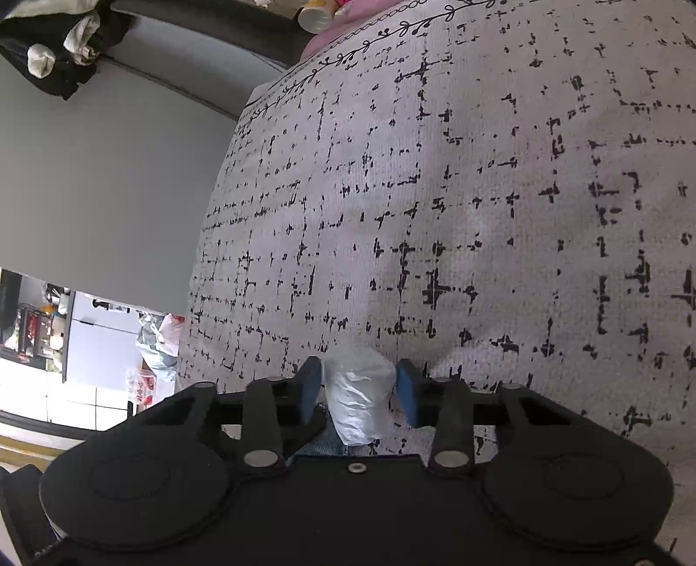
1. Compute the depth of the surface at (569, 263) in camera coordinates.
Estimated at 106 mm.
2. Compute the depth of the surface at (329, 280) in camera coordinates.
Estimated at 207 mm.
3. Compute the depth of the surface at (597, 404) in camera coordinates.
Estimated at 85 mm.
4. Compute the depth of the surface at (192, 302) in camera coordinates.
Estimated at 369 mm.
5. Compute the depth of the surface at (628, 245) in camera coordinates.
Estimated at 87 mm.
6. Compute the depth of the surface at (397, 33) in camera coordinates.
Estimated at 200 mm.
